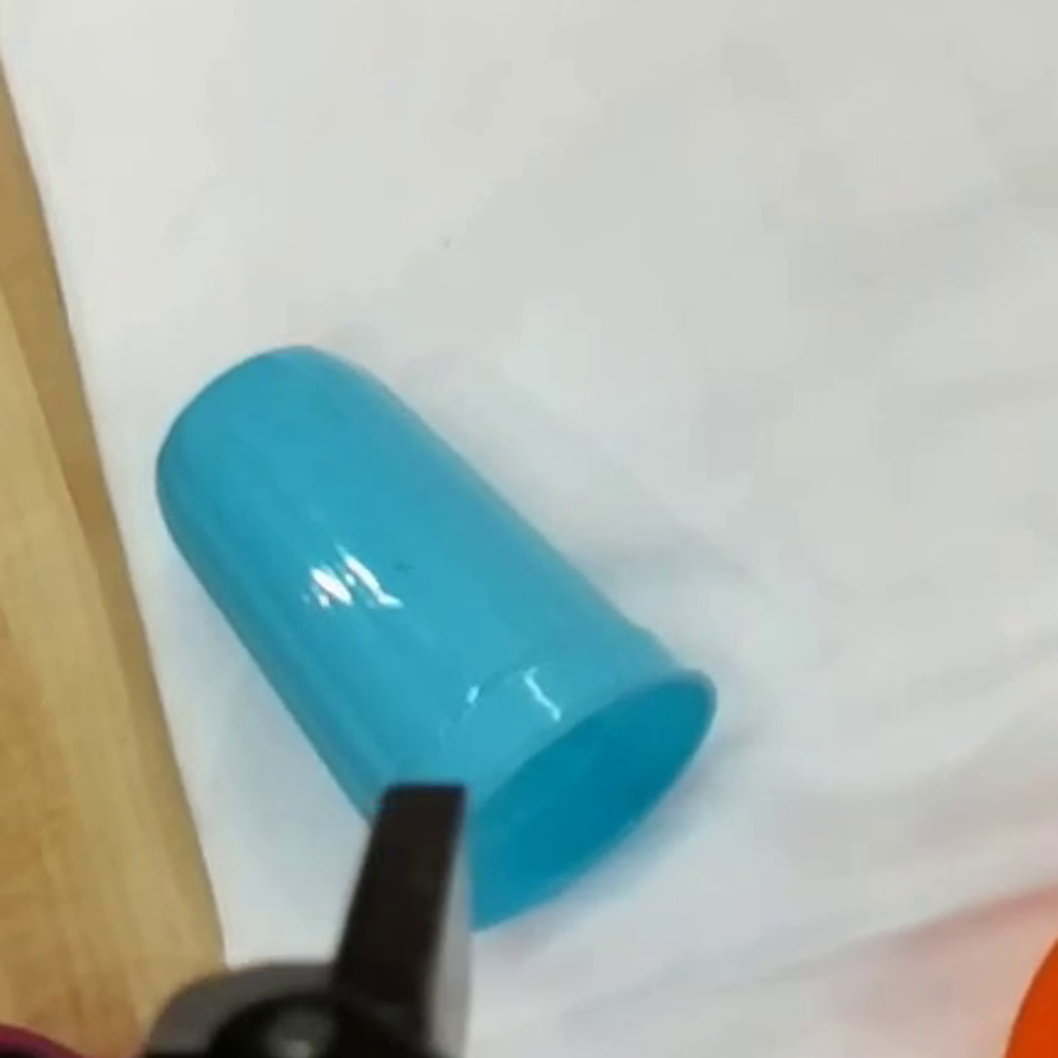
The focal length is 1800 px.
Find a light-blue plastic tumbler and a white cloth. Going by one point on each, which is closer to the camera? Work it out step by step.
Light-blue plastic tumbler: at (460, 671), depth ≈ 34.2 cm
White cloth: at (821, 136), depth ≈ 41.0 cm
Depths: 34.2 < 41.0
Answer: light-blue plastic tumbler
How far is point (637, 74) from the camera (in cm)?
42.4
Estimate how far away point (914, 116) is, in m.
0.405
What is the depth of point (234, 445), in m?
0.376
